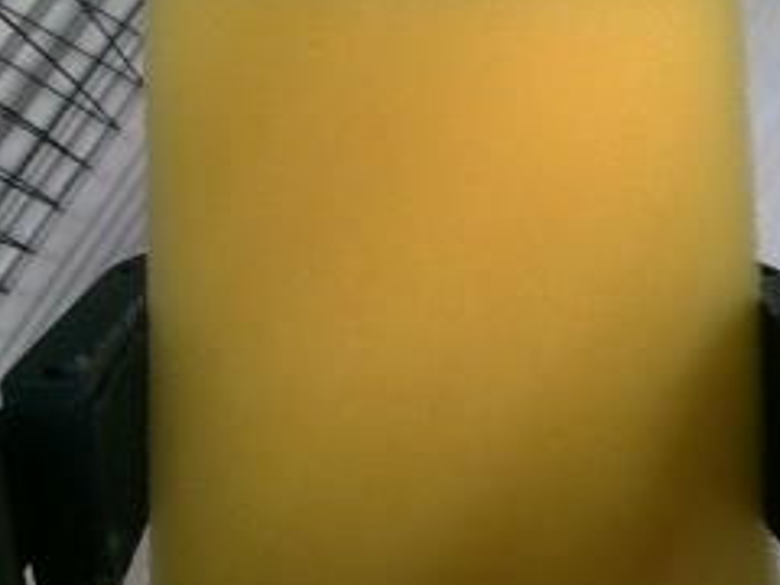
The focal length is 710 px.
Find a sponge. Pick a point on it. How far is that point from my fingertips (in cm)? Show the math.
Where the fingertips would meet: pixel (434, 291), depth ≈ 11.4 cm
Sponge: pixel (440, 294), depth ≈ 7.5 cm
Ahead = object depth - fingertip depth = 7.5 - 11.4 = -3.9 cm
Right of the fingertips ≈ -0.3 cm
Down from the fingertips ≈ -0.2 cm
Distance = sqrt(ahead^2 + right^2 + down^2) = sqrt((-3.9)^2 + (-0.3)^2 + (-0.2)^2) = 3.9 cm
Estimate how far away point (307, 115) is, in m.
0.07
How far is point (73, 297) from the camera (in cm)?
19.1
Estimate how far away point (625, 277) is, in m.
0.08
